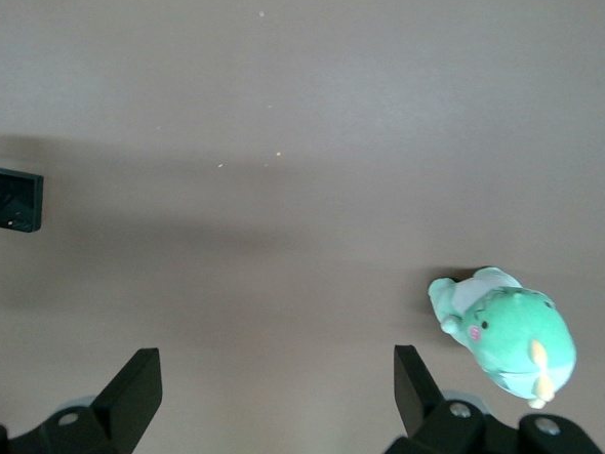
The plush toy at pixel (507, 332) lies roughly 32 cm from the fingertips.
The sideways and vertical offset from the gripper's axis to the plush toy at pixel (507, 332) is 22 cm to the right and 9 cm down.
